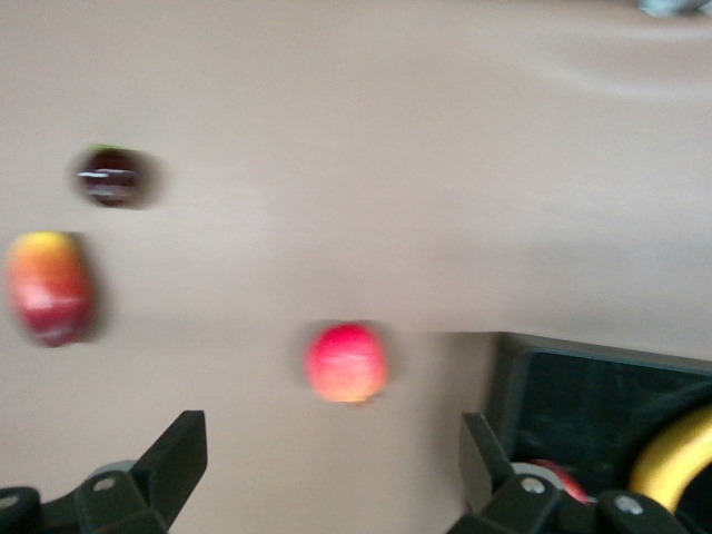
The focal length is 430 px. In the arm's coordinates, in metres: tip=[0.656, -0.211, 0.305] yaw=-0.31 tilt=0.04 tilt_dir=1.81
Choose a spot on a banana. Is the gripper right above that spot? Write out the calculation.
Banana: at (679, 453)
Spot straight below the gripper: (356, 313)
Gap right in the image ≈ 0.323 m
Gap up in the image ≈ -0.139 m
Image right, in the arm's axes = (cos(yaw), sin(yaw)) = (cos(-0.31), sin(-0.31)) = (0.952, -0.305)
Image up, in the arm's axes = (-sin(yaw), cos(yaw)) = (0.305, 0.952)
Move = gap right × image right + gap up × image up = 0.323 × (0.952, -0.305) + (-0.139) × (0.305, 0.952) = (0.265, -0.231) m
Goal = tip + move = (0.656, -0.211) + (0.265, -0.231) = (0.921, -0.442) m
Distance to move = √(0.265² + (-0.231)²) = 0.352 m
Lined up (within 0.02 m)? 0.352 ≥ 0.02, so no
